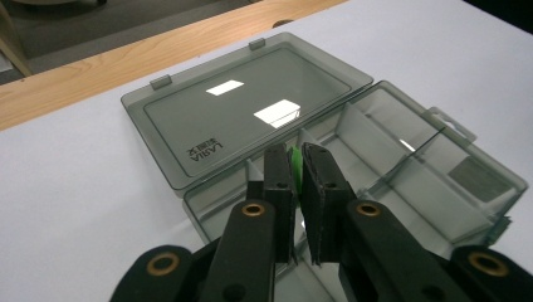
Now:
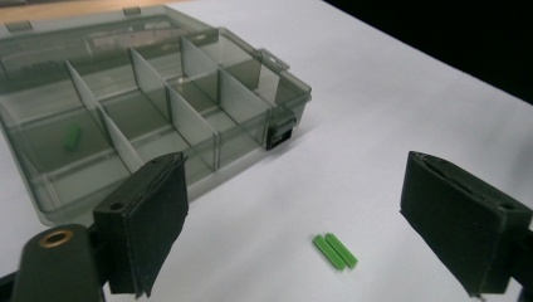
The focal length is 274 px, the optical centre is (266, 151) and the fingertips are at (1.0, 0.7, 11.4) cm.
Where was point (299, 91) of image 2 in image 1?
[506, 182]
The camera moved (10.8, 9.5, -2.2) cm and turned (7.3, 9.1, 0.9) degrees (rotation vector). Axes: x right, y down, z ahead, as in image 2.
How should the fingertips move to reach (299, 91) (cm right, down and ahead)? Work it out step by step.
In image 1: (506, 182)
Lens distortion: small
With the camera's turn undone = (506, 182) rotated by (-7.3, -9.1, -0.9) degrees = (442, 209)
Disparity in x = 442 - 299 = 143 px
Pixels from centre = 442 - 266 = 176 px
Depth = (focal length * move right - pixels from centre * move ahead) / disparity = (274 * 10.8 - 176 * (-2.2)) / 143 = (2959.2 - (-387.2)) / 143 = 3346.4 / 143 = 23.4 cm
Right of the camera = (x - centre x) * depth / focal length = (299 - 266) * 23.4 / 274 = 2.8 cm
Down from the camera = (y - centre y) * depth / focal length = (91 - 151) * 23.4 / 274 = -5.1 cm
Offset = (right, down, depth) - fingertips = (2.8, -5.1, 23.4) - (1.0, 0.7, 11.4) = (1.8, -5.8, 12.0) cm
Between the fingers? no
